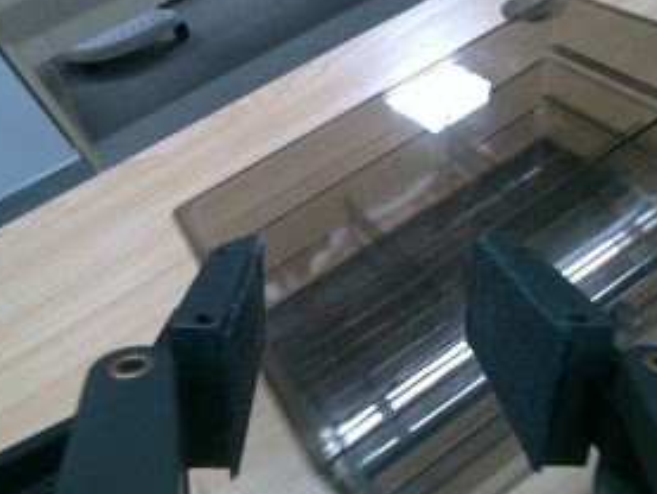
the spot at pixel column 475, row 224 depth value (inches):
12
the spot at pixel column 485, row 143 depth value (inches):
12
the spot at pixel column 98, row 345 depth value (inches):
12
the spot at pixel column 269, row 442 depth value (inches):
10
